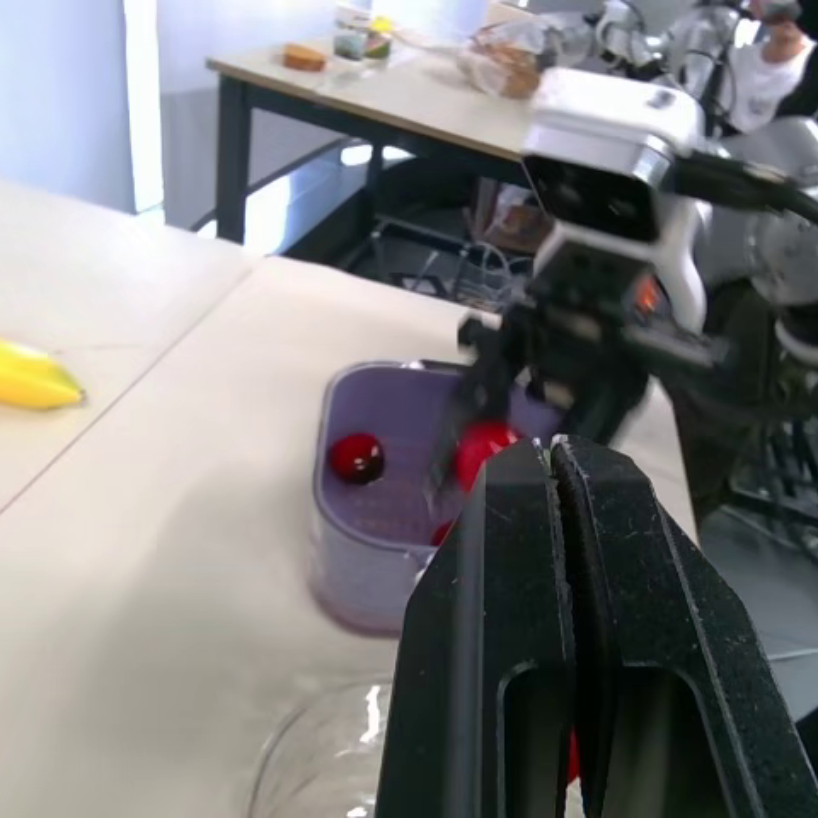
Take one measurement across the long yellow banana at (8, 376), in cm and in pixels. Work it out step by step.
True span ≈ 3.5 cm
Opposite edges: (3, 401), (15, 344)
Span in pixels = sqrt((15 - 3)^2 + (401 - 344)^2) = 58 px
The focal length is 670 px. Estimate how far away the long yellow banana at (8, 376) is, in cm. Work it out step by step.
Depth = focal length * true span / span in pixels = 670 * 3.5 / 58 = 40.4 cm
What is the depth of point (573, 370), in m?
0.233
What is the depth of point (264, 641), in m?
0.311
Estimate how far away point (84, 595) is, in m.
0.308
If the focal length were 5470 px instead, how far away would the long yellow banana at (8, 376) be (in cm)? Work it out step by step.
Depth = focal length * true span / span in pixels = 5470 * 3.5 / 58 = 330.1 cm
